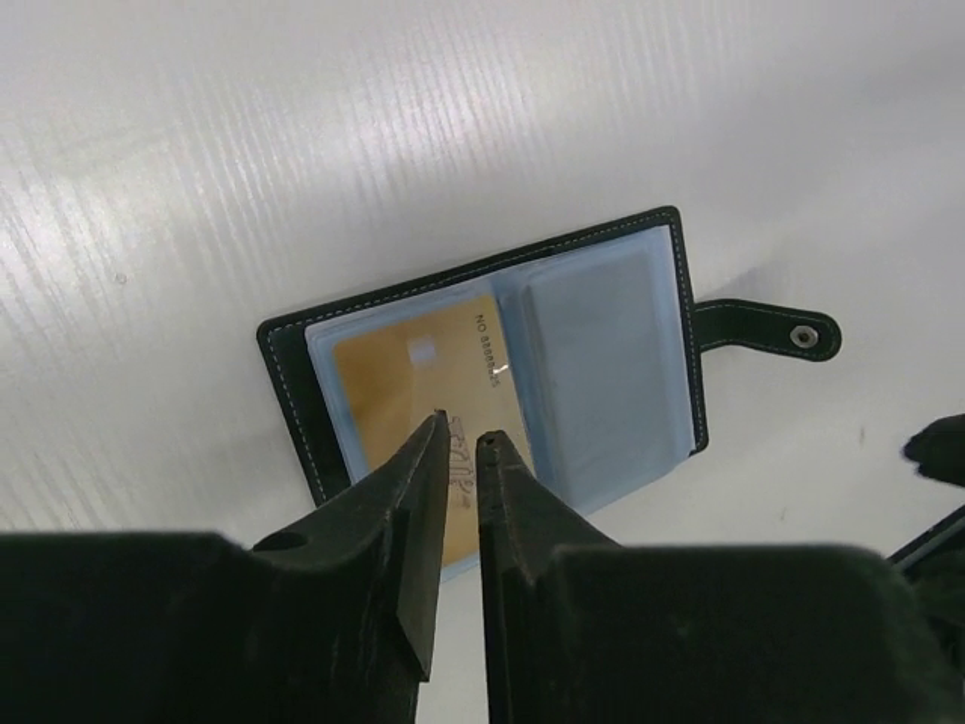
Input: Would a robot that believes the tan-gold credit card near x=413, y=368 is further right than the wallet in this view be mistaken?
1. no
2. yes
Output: 2.
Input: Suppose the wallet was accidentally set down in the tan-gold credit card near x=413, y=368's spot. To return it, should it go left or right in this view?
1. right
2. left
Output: 1.
